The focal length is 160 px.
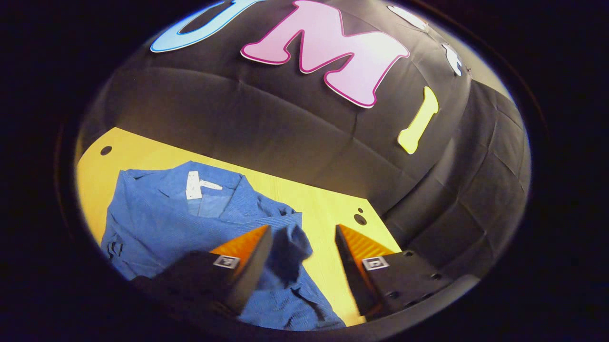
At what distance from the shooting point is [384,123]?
367 millimetres

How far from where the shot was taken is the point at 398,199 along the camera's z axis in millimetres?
630

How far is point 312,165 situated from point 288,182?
9.2 cm

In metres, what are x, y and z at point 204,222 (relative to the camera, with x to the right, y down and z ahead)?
(-0.175, 0.096, 0.212)

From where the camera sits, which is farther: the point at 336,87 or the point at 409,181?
the point at 409,181

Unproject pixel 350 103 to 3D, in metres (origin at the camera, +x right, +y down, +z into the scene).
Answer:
(0.113, -0.198, 0.325)

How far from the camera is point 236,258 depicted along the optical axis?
7.3cm

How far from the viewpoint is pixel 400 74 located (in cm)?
26.7

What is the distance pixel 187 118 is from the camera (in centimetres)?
28.4

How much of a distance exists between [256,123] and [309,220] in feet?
0.967

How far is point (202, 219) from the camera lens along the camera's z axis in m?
0.215

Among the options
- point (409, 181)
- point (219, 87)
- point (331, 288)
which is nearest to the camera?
point (331, 288)

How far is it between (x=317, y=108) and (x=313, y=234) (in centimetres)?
33.2

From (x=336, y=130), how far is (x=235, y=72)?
297 millimetres

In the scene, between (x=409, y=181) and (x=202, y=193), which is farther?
(x=409, y=181)

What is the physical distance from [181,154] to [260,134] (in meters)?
0.242

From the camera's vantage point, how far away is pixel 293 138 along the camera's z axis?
37.1 cm

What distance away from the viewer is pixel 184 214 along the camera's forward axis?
0.198 meters

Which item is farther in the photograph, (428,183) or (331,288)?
(428,183)

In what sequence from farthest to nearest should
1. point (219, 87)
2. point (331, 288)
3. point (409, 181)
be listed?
point (409, 181) → point (219, 87) → point (331, 288)

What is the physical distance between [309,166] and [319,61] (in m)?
0.318

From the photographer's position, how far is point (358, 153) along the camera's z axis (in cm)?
42.4

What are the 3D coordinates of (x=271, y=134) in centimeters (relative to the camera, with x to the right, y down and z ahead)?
(-8.1, -11.4, 36.2)
